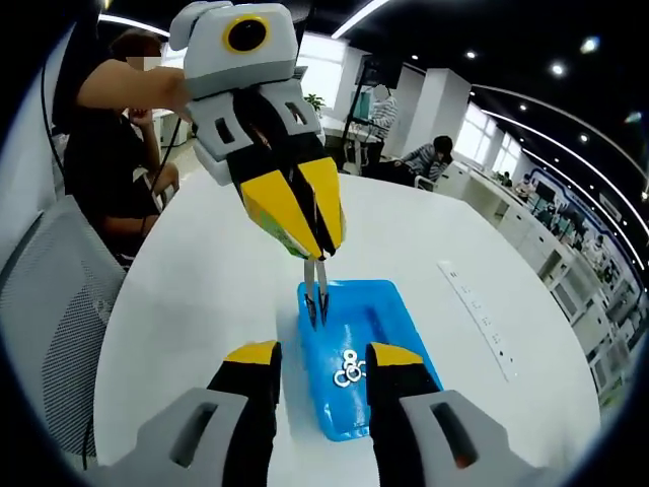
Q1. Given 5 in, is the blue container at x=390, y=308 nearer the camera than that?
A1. no

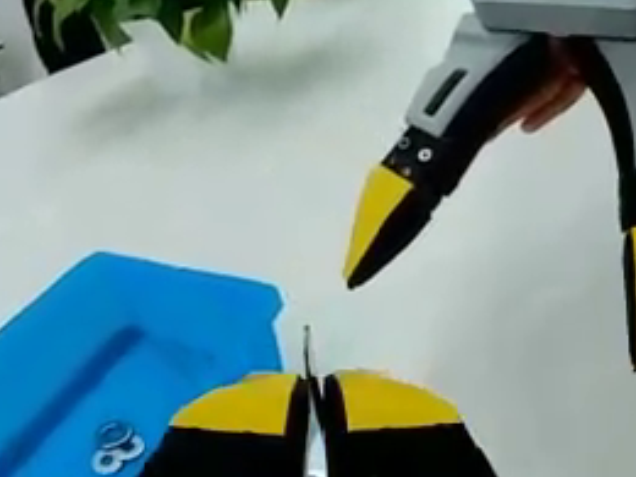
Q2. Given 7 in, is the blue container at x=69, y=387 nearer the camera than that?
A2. no

